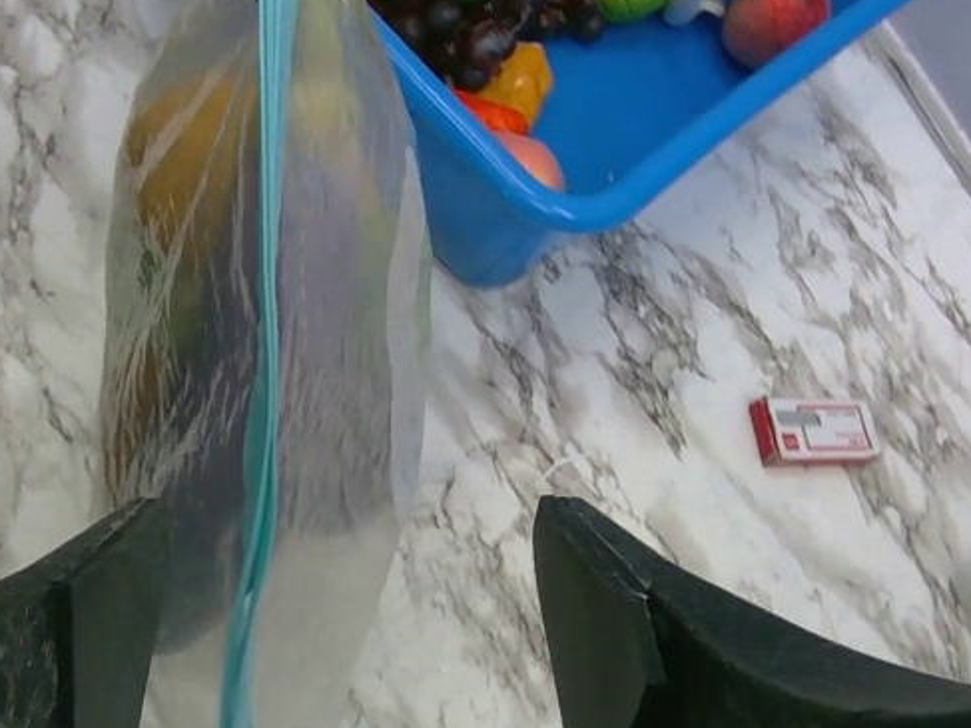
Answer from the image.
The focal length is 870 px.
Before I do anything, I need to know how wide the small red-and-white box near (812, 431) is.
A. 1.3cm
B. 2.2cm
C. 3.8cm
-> C
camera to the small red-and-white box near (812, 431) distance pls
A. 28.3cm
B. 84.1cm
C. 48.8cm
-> C
